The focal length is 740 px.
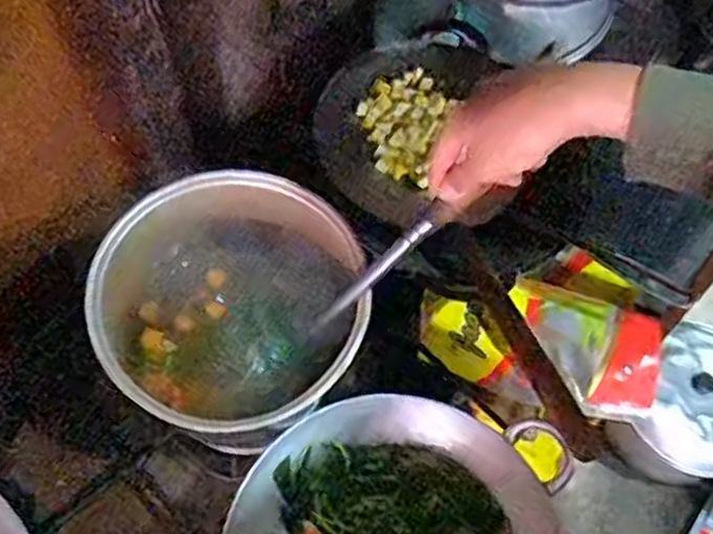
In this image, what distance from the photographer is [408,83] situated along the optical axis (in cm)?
90.9

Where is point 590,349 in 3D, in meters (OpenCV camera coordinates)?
(0.267, 0.095, 0.840)

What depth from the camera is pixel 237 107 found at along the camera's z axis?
2.852 feet

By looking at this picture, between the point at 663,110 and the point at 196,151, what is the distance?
538mm

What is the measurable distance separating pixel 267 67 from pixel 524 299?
0.418 m

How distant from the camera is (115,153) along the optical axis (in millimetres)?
764

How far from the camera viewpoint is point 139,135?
0.762 m

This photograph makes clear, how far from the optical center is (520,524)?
2.093 feet

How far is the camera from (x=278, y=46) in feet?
2.953

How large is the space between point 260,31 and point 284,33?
3.8 centimetres

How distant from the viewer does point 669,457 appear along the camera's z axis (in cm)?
127.4

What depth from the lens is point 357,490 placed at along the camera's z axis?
0.658 metres

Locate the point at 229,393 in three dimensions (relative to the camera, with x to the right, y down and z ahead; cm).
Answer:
(-11.5, 11.4, 66.9)

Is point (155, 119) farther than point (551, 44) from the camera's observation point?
No

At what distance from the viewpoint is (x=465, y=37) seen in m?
0.909

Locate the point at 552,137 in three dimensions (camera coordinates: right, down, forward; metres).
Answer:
(0.118, -0.078, 0.442)

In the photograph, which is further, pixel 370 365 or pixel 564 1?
pixel 564 1

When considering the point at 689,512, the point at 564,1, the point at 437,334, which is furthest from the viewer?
the point at 689,512

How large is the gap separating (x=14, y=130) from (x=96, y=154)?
78mm

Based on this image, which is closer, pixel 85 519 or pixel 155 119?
pixel 85 519

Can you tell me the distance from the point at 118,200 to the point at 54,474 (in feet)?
0.923

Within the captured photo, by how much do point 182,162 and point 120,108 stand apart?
0.090m

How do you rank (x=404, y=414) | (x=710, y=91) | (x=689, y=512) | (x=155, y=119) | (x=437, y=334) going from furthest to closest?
(x=689, y=512) → (x=437, y=334) → (x=155, y=119) → (x=404, y=414) → (x=710, y=91)
